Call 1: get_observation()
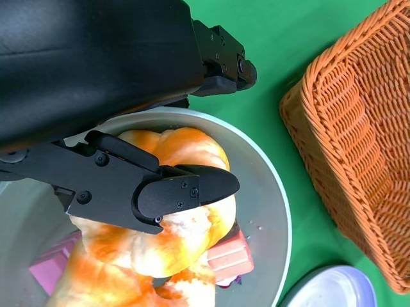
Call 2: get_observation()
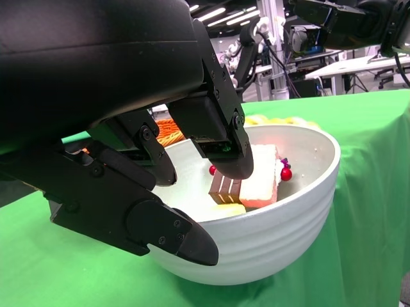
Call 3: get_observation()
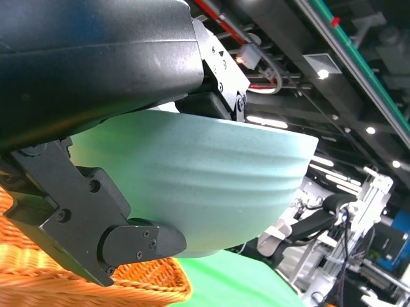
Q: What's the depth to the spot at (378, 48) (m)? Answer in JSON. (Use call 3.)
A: {"answer_m": 3.103}
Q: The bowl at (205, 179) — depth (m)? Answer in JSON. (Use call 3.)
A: {"answer_m": 0.145}
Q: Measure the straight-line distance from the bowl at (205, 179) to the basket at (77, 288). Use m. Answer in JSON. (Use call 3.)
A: {"answer_m": 0.147}
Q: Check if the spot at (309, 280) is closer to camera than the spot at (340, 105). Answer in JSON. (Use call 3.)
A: {"answer": true}
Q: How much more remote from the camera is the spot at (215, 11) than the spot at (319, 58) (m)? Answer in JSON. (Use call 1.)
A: {"answer_m": 0.049}
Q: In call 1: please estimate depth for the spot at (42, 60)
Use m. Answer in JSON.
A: {"answer_m": 0.061}
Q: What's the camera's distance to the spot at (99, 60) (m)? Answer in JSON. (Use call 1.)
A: {"answer_m": 0.069}
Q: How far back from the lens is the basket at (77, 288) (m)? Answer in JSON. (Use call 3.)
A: {"answer_m": 0.196}
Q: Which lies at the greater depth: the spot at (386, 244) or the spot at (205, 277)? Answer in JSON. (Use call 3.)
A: {"answer": "spot at (386, 244)"}
